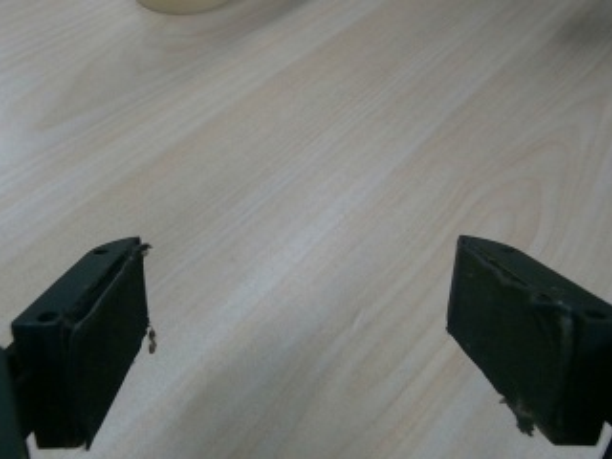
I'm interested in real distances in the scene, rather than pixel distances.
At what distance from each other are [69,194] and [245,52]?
0.118 metres

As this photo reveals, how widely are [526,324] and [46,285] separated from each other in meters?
0.147

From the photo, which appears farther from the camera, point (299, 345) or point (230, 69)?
point (230, 69)

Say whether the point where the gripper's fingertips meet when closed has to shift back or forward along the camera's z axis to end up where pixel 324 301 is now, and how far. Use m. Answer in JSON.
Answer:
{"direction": "forward", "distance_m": 0.035}

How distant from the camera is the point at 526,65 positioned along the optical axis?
0.231 metres

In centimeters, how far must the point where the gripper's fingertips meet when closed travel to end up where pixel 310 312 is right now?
3.9

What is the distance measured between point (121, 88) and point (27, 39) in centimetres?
7.2

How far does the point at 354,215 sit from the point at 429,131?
62 mm

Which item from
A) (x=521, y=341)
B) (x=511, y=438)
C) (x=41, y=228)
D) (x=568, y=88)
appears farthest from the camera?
(x=568, y=88)

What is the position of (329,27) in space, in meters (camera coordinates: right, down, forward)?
(0.013, -0.114, 0.237)

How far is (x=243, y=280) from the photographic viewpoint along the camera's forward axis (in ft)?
0.491

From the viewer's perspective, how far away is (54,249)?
0.486ft

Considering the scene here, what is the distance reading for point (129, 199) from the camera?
163mm

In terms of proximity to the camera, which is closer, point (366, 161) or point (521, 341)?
point (521, 341)

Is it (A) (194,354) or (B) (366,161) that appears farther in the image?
(B) (366,161)

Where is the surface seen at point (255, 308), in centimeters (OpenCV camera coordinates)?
(-1.8, 2.8, 14.4)

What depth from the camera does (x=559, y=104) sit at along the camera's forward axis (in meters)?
0.217

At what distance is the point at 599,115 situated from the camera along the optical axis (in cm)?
21.4

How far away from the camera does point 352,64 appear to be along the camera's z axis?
0.726 ft

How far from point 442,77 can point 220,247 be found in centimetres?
14.8

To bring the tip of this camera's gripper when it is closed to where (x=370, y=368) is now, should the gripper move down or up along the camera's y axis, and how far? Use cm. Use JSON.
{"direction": "down", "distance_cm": 3.8}

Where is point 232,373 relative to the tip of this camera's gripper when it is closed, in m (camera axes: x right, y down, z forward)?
(-0.022, 0.039, 0.018)

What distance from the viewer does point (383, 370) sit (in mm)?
138

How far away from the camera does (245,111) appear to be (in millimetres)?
196

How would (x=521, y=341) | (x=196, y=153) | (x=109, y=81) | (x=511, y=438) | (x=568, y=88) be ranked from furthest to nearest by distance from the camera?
(x=568, y=88) → (x=109, y=81) → (x=196, y=153) → (x=511, y=438) → (x=521, y=341)

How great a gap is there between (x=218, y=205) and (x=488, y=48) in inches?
6.97

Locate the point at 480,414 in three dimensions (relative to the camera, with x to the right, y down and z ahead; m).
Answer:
(0.054, 0.057, 0.134)
